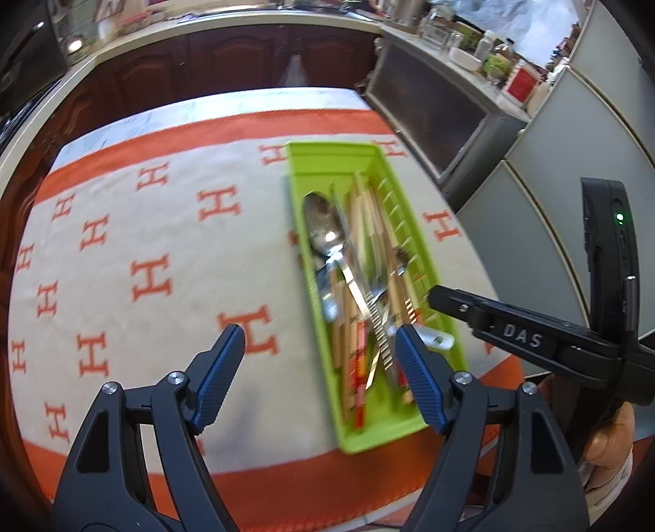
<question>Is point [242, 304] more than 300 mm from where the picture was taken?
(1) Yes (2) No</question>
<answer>2</answer>
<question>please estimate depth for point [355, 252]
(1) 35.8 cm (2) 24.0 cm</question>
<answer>2</answer>
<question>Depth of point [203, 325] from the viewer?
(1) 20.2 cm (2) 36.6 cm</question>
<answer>1</answer>
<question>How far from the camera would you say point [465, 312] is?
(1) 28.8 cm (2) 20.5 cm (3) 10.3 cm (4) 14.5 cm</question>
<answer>4</answer>
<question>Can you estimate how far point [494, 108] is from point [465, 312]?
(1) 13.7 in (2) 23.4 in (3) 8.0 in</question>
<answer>2</answer>
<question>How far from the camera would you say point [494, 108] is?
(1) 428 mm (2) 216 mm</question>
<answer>1</answer>
